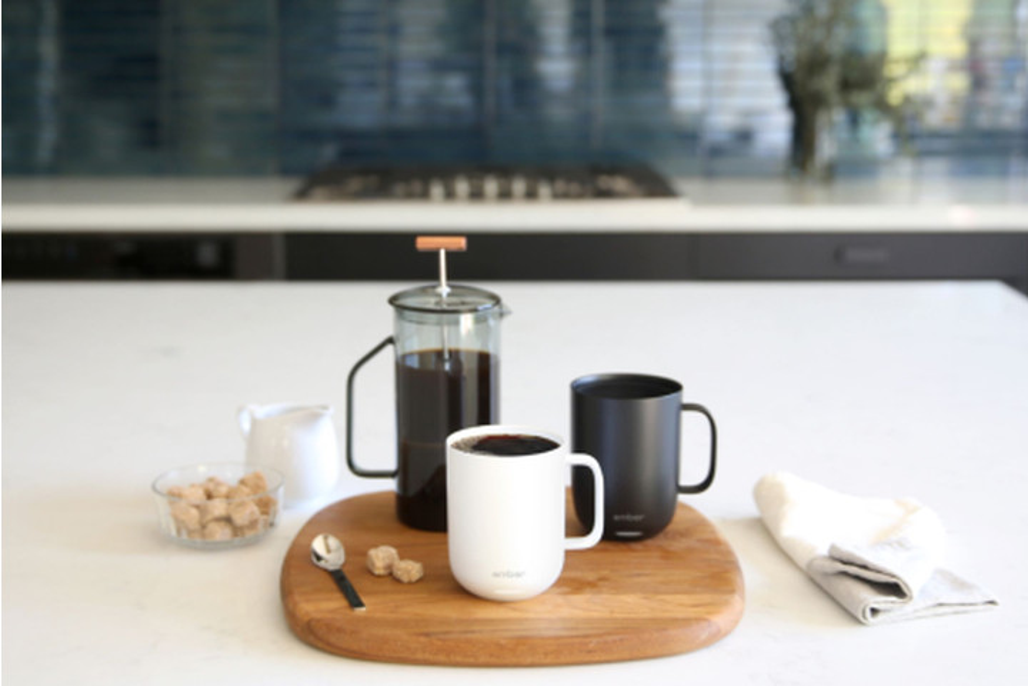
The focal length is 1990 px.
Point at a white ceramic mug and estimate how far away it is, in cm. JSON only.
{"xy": [511, 512], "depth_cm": 130.3}
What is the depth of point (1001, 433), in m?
1.725
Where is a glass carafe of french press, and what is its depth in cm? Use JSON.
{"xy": [434, 383], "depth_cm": 144.1}
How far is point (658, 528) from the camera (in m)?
1.430
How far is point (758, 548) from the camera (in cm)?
145.2
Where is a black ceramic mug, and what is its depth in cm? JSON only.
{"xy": [633, 450], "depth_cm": 141.6}
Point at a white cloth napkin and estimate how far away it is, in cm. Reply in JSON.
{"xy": [865, 550], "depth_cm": 135.9}
